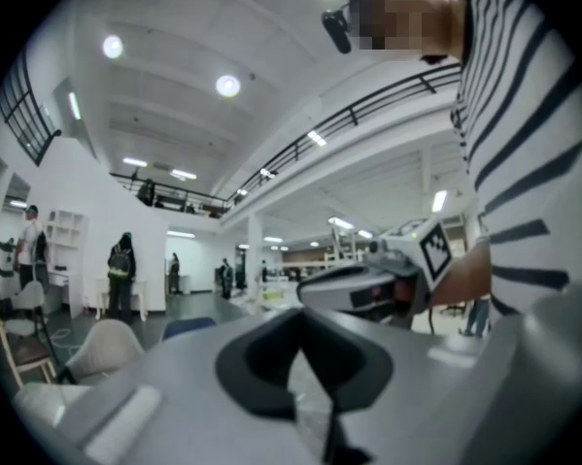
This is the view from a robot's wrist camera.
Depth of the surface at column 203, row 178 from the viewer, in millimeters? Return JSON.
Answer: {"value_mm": 6990}
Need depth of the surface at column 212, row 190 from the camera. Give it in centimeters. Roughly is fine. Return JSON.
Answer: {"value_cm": 721}
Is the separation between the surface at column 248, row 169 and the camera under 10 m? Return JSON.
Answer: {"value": true}
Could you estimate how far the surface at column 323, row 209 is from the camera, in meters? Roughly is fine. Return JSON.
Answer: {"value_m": 3.73}
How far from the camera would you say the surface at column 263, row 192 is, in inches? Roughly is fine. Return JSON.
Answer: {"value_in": 117}
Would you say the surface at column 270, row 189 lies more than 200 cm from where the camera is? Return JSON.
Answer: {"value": true}
